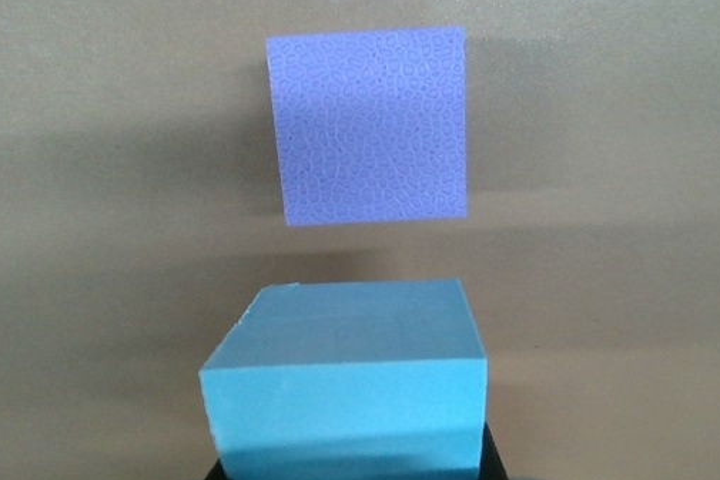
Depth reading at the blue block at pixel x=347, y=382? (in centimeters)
12.0 centimeters.
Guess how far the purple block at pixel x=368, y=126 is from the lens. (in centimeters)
17.1 centimeters.
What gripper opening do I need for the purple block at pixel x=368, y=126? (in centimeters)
6.0 centimeters.
